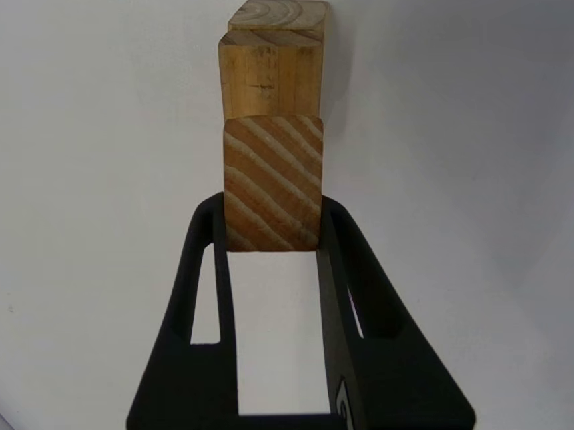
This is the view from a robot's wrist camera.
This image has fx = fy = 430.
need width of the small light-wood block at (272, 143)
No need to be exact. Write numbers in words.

Twenty-four millimetres.

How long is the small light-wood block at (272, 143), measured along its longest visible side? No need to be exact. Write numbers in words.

Thirty-four millimetres.

